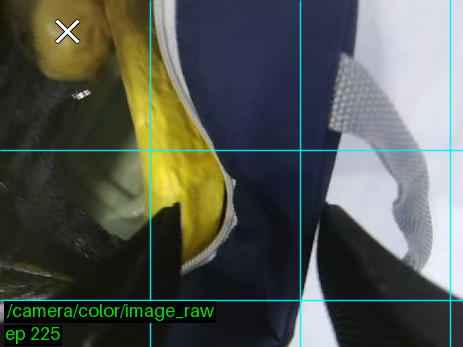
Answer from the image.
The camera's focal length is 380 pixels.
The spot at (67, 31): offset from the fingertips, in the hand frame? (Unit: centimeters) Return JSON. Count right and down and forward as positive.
{"right_cm": -10, "down_cm": -4, "forward_cm": 13}
